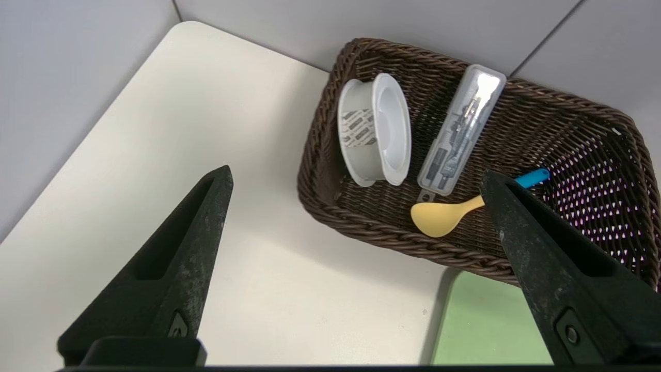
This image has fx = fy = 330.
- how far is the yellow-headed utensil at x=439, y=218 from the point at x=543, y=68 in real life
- 176 millimeters
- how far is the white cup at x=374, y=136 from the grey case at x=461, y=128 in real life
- 96 millimeters
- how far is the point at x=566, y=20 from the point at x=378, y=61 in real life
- 163 millimeters
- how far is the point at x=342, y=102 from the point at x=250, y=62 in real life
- 193 millimeters
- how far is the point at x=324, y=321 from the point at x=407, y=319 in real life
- 84 millimeters
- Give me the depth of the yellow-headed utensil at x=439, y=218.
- 362 millimeters
